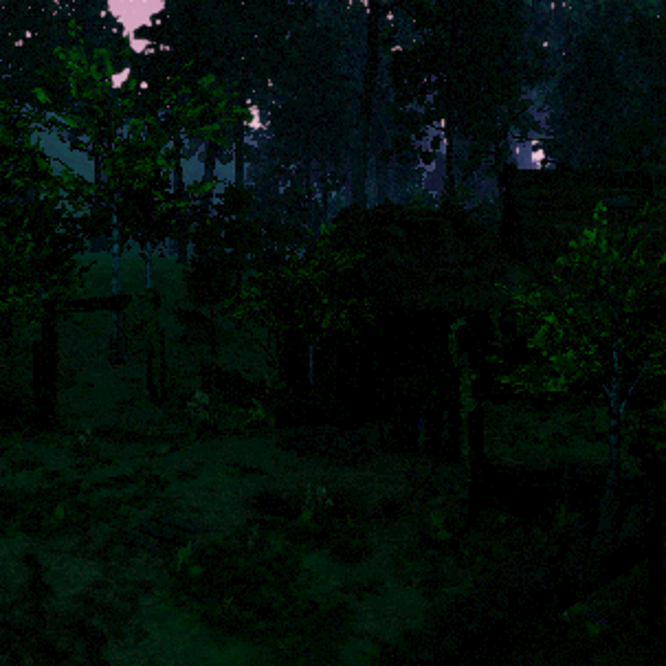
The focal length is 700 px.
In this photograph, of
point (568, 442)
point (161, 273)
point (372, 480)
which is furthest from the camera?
point (161, 273)

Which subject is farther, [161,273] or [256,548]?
[161,273]

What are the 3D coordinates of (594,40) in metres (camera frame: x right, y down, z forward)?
(23.83, -26.78, 61.69)

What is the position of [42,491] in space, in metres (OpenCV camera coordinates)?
(-6.04, 3.20, 15.04)

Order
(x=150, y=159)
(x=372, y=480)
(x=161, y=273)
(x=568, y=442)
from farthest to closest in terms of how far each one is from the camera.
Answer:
(x=161, y=273), (x=150, y=159), (x=568, y=442), (x=372, y=480)

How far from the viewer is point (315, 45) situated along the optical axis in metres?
67.5

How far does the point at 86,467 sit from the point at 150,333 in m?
7.79

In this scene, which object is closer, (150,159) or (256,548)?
(256,548)

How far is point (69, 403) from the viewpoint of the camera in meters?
23.0

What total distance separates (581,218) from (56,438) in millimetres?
19152

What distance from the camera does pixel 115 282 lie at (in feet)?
99.6

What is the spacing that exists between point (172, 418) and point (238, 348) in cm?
1497

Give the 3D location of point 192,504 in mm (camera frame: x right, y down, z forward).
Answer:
(-2808, 3320, 14453)

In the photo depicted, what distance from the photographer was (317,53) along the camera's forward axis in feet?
214

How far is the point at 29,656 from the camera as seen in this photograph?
31.4 feet

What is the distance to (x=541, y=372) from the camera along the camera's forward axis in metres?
10.3

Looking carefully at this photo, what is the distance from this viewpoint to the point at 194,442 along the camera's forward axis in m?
19.0

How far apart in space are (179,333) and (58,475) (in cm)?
2565

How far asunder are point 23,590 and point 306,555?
430cm

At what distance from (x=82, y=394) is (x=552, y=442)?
50.2 feet

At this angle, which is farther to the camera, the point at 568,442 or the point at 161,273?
the point at 161,273

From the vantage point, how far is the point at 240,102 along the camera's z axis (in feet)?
213

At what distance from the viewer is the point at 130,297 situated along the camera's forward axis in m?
22.9
